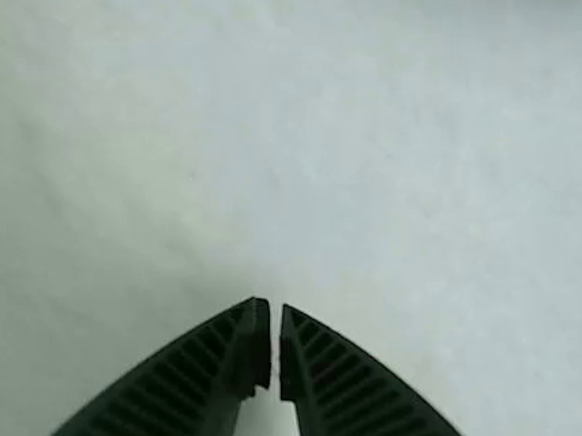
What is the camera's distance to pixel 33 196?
0.465 feet

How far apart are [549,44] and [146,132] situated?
0.318 feet

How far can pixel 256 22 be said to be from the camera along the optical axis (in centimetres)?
14.7

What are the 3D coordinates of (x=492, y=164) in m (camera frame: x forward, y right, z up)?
(0.142, 0.047, 0.012)

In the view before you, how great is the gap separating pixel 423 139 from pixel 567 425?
7.2 cm

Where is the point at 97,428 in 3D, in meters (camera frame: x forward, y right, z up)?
(0.092, -0.029, -0.032)

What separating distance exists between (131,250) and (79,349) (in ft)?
0.081

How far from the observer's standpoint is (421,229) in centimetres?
14.0

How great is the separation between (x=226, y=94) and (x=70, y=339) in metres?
0.066

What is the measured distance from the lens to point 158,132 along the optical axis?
14.3 cm

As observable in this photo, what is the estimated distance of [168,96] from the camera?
0.145 m

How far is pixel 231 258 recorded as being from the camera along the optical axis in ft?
0.459

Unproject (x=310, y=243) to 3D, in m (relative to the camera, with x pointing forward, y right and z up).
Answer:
(0.140, 0.004, -0.006)

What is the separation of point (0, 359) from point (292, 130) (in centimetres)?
8.3

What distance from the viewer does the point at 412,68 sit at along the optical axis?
0.477ft

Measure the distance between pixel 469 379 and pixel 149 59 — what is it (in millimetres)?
104

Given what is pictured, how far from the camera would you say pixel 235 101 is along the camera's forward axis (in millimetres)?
144

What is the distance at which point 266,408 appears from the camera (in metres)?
0.136
